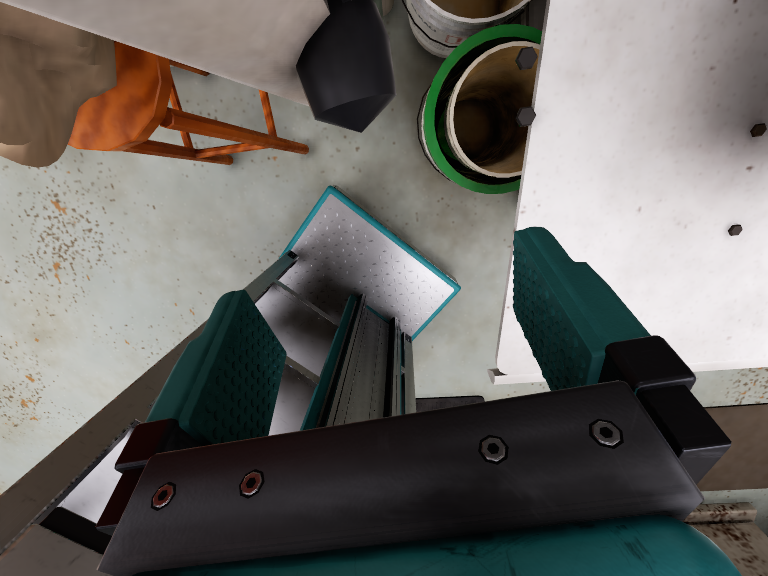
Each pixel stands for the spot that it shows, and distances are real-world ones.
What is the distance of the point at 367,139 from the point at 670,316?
3.176 feet

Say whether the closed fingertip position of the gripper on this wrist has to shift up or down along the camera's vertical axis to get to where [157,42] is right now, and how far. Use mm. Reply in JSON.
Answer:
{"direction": "up", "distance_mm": 60}

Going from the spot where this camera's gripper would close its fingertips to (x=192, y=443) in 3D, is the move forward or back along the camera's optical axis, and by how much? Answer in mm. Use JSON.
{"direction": "back", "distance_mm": 42}

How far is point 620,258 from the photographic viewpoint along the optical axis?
475 mm

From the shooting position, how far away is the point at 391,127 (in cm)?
113.9

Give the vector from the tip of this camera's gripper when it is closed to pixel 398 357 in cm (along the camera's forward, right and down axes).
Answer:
(84.9, 4.1, 19.2)

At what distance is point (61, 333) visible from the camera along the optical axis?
1.49m

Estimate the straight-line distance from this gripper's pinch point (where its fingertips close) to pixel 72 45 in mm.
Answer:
414

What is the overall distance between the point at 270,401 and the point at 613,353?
108mm

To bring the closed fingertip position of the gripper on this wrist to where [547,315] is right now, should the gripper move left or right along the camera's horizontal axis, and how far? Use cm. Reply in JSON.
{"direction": "right", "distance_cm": 4.6}

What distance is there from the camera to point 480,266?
4.248 feet

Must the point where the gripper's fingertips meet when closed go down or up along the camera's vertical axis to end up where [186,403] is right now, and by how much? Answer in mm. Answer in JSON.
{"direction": "down", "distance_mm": 26}

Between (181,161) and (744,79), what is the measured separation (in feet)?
4.59

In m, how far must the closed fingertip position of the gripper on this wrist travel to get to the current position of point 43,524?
0.37

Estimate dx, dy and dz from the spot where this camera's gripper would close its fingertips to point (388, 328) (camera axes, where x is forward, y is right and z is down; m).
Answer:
(1.046, 0.015, 0.133)

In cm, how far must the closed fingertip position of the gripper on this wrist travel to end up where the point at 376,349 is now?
89.4

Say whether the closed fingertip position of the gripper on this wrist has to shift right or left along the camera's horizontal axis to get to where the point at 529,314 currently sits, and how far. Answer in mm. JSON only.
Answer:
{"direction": "right", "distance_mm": 47}

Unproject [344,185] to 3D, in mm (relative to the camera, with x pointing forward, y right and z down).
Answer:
(1212, -138, -359)

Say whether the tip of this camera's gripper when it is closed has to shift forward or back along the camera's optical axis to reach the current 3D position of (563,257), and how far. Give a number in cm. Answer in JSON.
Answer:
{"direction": "back", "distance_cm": 3.4}

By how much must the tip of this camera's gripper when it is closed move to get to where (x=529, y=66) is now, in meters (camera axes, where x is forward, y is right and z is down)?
(0.262, 0.165, -0.256)
